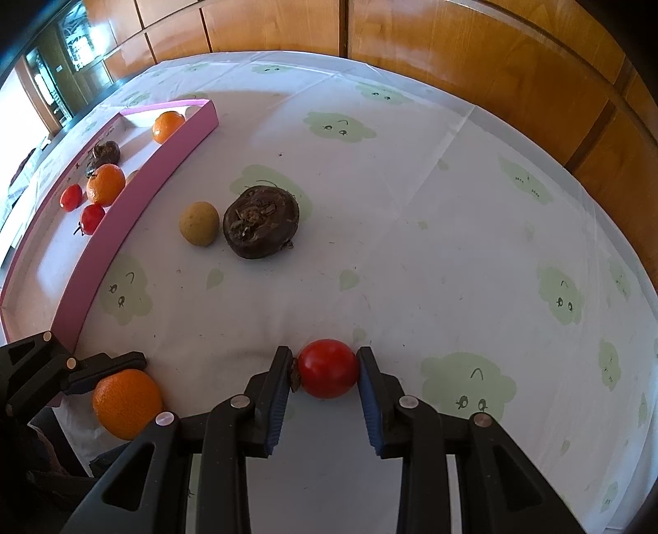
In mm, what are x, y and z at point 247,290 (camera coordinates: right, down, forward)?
(-42, 2, 136)

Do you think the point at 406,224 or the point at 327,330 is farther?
the point at 406,224

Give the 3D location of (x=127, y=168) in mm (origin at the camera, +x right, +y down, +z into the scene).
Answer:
(-199, -120, 176)

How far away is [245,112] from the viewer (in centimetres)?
20.3

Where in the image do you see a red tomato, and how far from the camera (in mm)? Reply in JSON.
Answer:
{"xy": [328, 368], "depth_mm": 103}

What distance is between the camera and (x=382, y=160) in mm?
173

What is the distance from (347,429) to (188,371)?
0.291 feet

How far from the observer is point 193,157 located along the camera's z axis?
0.179 m

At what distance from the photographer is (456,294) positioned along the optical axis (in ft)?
0.441

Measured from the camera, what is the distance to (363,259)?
5.61 inches

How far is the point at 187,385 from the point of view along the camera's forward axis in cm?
11.5

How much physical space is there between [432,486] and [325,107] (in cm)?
27.6

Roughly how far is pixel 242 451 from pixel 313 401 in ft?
0.185

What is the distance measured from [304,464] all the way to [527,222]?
0.233m

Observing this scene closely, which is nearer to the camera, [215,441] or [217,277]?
[215,441]

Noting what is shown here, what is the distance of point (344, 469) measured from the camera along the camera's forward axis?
0.101 meters

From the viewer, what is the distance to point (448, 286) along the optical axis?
136mm

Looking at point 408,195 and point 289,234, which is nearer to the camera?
point 289,234
